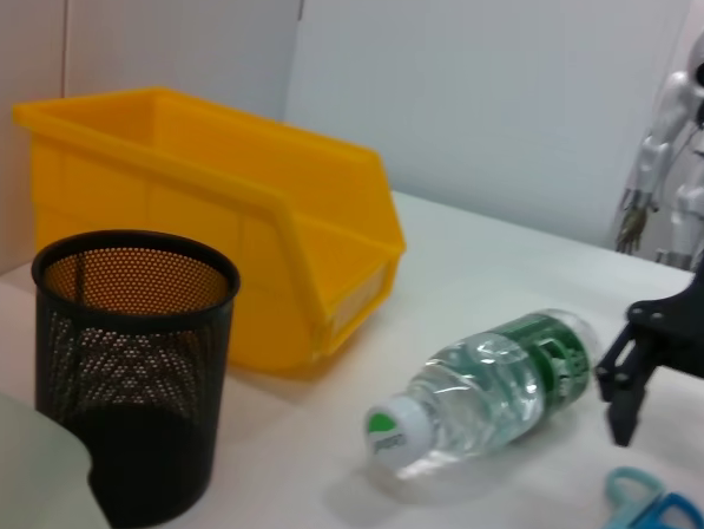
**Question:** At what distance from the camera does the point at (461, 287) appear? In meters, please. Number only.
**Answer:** 0.611

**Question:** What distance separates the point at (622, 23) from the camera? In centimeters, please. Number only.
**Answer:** 73.4

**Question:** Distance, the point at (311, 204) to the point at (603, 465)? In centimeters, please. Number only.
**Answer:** 25.1

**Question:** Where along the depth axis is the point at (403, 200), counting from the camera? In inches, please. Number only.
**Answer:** 31.8

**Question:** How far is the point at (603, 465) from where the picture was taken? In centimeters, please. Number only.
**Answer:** 41.3

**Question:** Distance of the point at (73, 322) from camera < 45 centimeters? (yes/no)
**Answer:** yes

